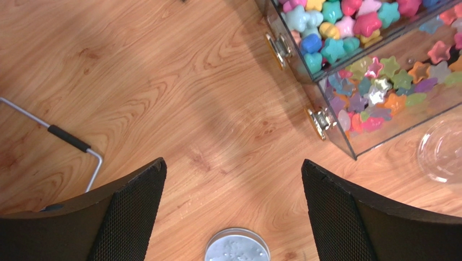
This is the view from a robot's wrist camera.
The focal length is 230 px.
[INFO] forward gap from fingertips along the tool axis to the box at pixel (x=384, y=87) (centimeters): 11
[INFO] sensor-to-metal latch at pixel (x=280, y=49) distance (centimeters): 22
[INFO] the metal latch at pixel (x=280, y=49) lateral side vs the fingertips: right
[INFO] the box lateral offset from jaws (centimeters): 16 to the right
